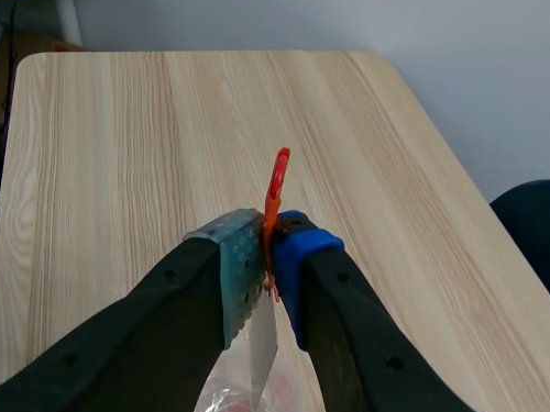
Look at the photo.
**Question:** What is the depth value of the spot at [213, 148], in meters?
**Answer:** I'd estimate 0.578 meters.

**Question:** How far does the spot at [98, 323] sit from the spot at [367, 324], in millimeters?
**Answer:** About 45 millimeters apart.

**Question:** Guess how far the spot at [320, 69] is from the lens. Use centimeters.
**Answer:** Looks like 72.4 centimeters.

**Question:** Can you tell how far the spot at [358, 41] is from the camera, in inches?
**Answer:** About 30.7 inches.

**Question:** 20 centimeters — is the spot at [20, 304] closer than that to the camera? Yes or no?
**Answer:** no

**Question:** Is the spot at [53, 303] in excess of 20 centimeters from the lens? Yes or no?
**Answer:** yes

